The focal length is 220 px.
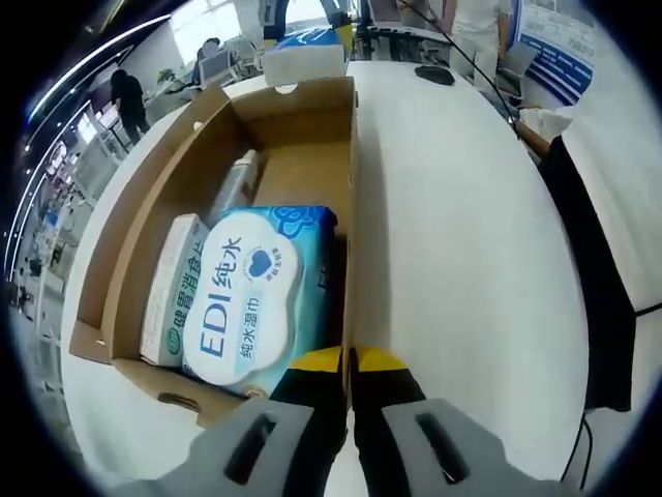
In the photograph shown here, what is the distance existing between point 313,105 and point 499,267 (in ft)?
0.843

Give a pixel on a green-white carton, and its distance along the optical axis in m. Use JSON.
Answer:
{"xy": [171, 295], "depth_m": 0.114}

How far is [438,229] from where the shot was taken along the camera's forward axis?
0.192 metres

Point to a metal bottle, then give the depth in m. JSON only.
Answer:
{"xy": [233, 186], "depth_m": 0.195}

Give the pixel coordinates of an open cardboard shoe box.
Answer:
(348, 204)

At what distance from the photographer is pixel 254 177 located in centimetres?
22.6

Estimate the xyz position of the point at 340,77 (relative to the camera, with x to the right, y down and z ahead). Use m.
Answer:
(-0.003, -0.187, 0.177)

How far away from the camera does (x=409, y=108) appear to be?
297 mm

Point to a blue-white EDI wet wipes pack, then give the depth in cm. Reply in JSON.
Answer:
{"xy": [253, 295], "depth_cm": 11.2}

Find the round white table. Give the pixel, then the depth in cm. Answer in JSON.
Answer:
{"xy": [455, 238], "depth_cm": 18.5}

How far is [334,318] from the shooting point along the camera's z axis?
0.510 feet

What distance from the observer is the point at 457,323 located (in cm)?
15.2

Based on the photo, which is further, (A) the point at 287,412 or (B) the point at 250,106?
(B) the point at 250,106

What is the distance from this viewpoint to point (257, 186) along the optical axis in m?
0.230

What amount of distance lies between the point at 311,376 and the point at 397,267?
124 mm

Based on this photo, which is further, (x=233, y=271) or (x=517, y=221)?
(x=517, y=221)

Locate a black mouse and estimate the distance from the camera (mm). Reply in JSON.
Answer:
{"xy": [432, 75], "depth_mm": 354}

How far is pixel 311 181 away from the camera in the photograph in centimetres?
22.5

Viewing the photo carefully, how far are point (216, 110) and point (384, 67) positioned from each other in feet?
1.528

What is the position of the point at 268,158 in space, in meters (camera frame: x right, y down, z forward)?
(-0.097, -0.121, 0.251)

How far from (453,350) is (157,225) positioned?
25.3 centimetres

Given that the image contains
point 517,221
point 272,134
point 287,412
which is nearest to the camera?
point 287,412

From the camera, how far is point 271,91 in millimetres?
187
